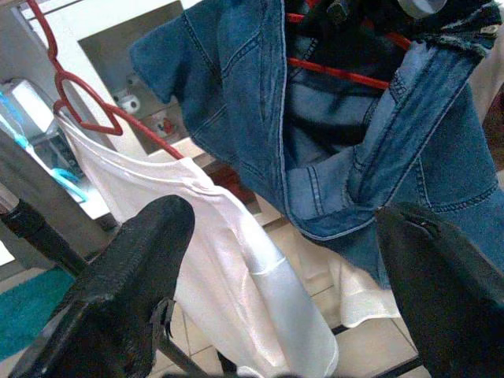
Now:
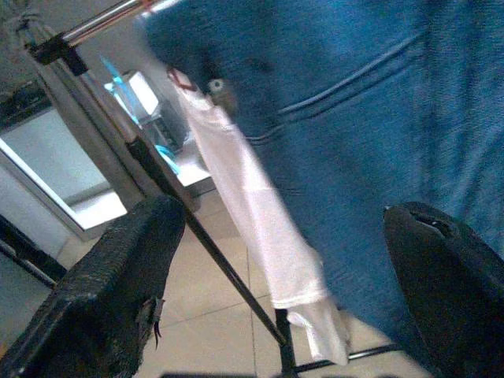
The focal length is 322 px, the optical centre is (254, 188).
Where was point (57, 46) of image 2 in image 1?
out of view
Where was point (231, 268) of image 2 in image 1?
[175, 354]
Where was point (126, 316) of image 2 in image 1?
on the gripper
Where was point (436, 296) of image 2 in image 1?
on the gripper
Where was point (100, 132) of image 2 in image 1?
out of view
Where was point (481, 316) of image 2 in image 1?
on the gripper
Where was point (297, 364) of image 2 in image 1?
out of view
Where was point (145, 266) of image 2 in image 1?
on the gripper
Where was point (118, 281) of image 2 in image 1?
on the gripper
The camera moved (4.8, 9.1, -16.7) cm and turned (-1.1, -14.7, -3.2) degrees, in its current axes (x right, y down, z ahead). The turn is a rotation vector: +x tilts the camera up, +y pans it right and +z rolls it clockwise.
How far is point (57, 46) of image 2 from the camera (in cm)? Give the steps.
Same point in image 1: out of view, so can't triangulate
Estimated depth ≈ 46.2 cm
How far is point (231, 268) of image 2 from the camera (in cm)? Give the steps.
Same point in image 1: (175, 354)
Lens distortion: small
Without the rotation = (175, 354) rotated by (1.1, 14.7, 3.2) degrees = (251, 339)
Parallax in y = 339 - 268 = 71 px
Pixels from centre = 339 - 188 = 151 px
Depth = (focal length * move down - pixels from centre * move ahead) / parallax = (322 * 9.1 - 151 * (-16.7)) / 71 = (2930.2 - (-2521.7)) / 71 = 5451.9 / 71 = 76.8 cm
